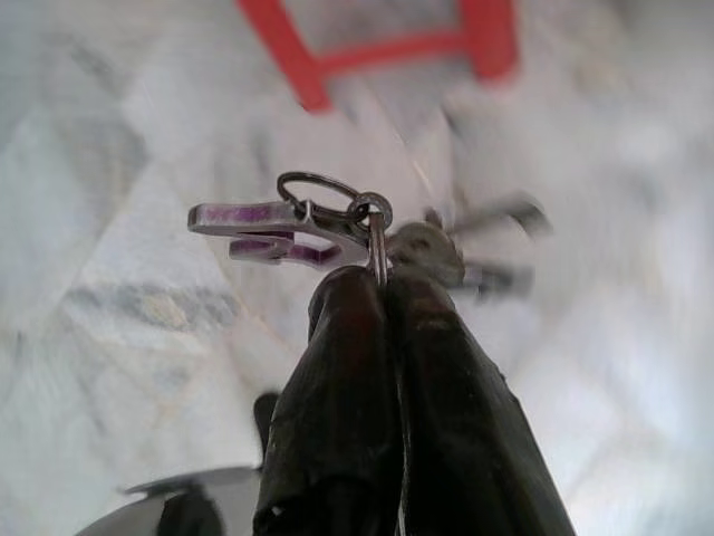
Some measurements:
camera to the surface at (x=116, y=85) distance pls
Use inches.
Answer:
34.4
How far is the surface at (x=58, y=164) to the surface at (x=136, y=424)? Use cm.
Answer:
54.2
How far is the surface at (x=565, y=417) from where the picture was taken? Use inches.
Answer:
24.1
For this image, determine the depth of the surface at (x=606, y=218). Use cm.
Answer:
61.1
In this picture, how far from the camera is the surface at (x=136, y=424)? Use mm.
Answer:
822
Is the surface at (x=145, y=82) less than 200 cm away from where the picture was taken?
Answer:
yep
